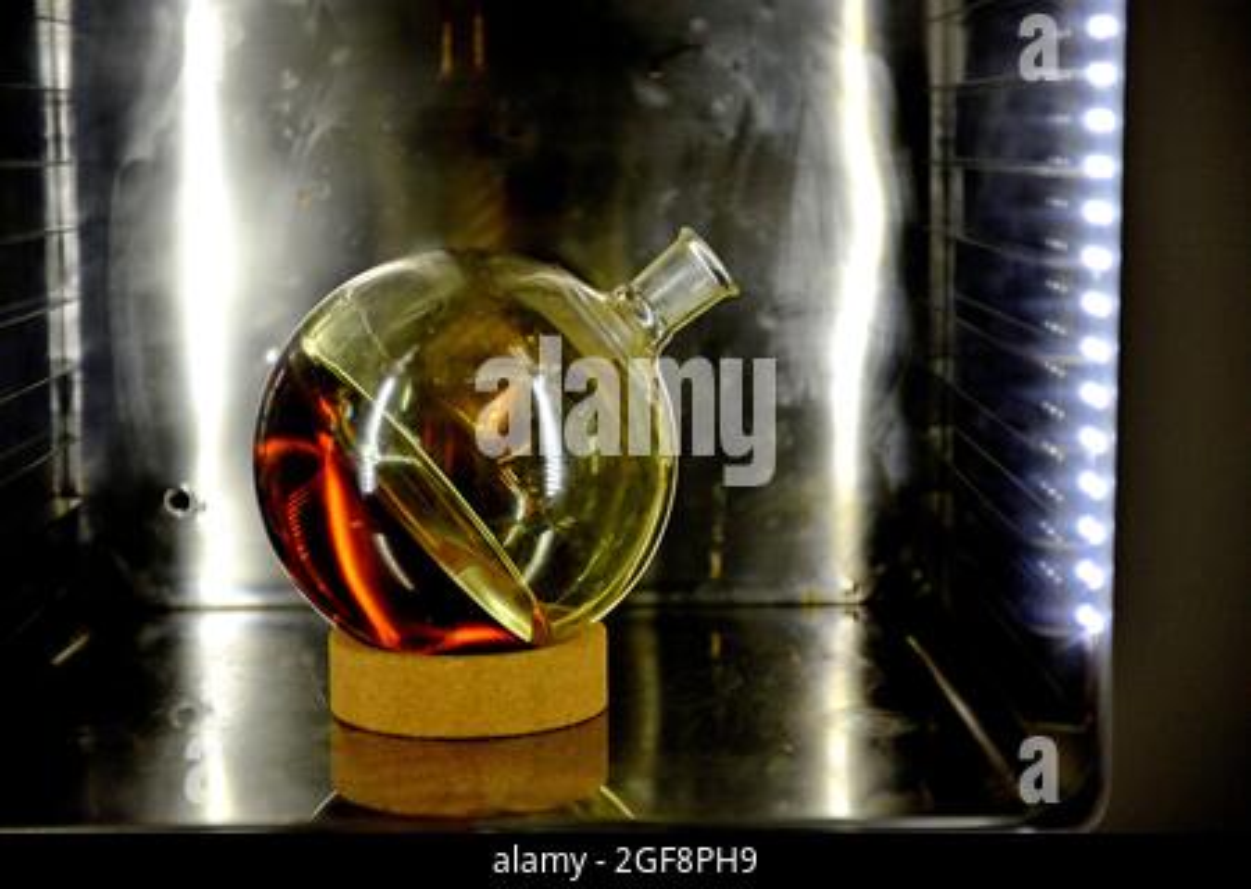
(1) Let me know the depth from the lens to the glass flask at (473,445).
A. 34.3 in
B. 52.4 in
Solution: B
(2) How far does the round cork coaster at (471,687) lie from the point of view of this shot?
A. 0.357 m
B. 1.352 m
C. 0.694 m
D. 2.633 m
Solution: B
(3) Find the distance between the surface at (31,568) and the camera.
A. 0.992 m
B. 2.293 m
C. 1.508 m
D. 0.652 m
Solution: C
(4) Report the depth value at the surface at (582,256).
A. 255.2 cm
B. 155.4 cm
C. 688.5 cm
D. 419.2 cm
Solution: B
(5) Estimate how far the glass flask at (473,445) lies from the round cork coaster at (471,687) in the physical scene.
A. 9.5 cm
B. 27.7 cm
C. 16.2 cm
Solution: A
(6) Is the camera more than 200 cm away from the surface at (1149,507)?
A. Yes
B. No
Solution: B
